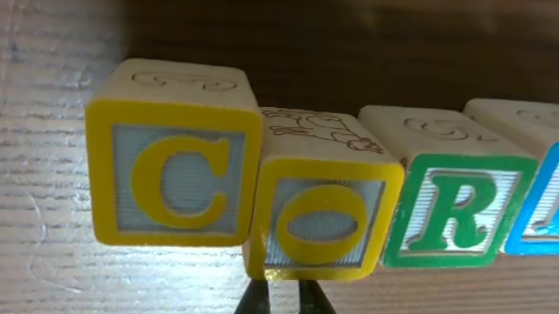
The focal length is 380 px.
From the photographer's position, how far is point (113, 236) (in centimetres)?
7.1

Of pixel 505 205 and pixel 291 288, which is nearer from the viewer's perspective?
pixel 505 205

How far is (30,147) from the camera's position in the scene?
0.301 feet

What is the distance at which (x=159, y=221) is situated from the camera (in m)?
0.071

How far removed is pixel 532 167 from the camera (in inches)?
3.21

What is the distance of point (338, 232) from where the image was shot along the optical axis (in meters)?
0.075

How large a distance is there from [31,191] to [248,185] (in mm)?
64

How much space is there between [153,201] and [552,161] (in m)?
0.083

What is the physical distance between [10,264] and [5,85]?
0.052 metres

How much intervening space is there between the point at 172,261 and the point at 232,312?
29 mm

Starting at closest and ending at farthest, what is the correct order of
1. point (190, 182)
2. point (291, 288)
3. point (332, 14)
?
point (190, 182) < point (332, 14) < point (291, 288)

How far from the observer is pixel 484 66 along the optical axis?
0.103 metres

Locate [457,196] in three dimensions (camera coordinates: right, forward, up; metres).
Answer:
(0.038, 0.081, -0.009)

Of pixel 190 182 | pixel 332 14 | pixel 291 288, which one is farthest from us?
pixel 291 288

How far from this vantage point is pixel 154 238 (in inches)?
2.85

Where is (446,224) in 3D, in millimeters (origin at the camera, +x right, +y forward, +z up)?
(37, 84, -15)

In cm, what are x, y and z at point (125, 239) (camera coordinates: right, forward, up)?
(-2.9, 7.2, -1.6)

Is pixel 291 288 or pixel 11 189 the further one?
pixel 291 288

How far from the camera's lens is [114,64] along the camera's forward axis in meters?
0.087

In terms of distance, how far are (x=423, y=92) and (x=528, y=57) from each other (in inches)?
1.19

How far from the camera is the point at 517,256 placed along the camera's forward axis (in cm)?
13.7

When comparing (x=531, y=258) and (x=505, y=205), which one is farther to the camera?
(x=531, y=258)
